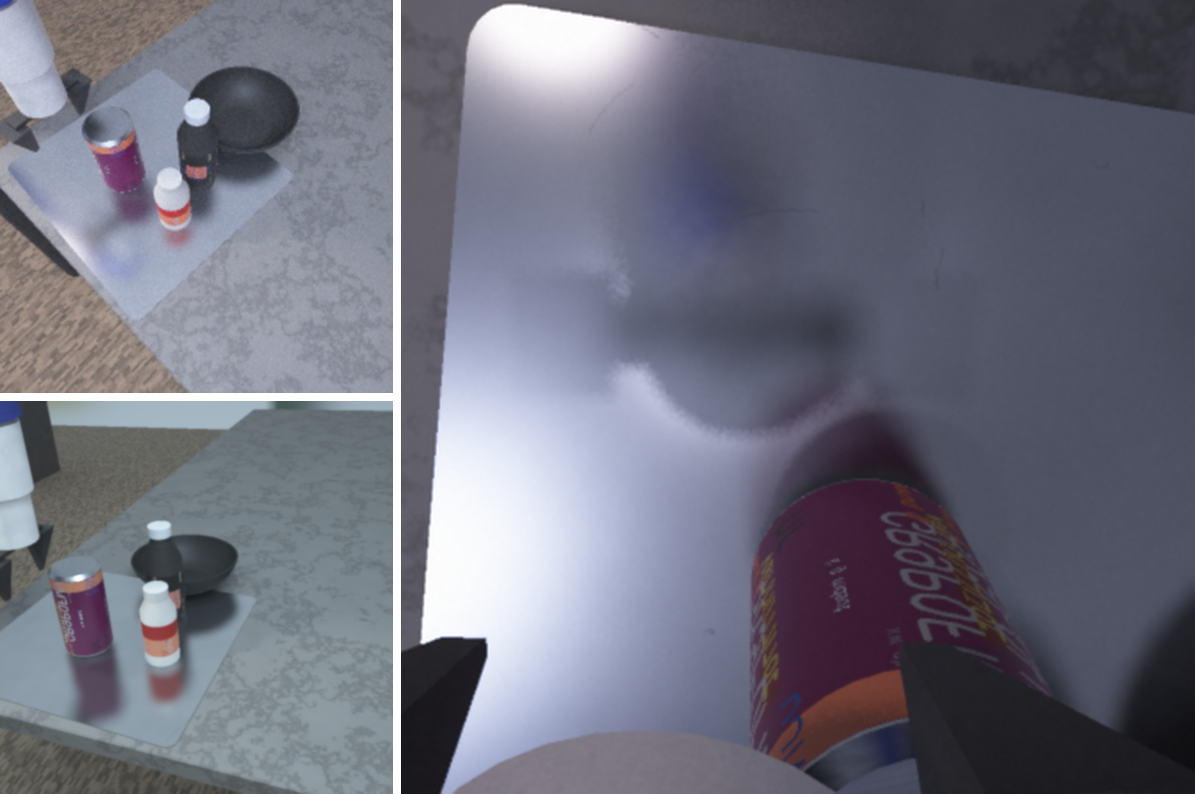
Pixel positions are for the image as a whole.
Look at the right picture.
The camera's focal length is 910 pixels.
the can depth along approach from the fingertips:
3.3cm
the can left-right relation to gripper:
right
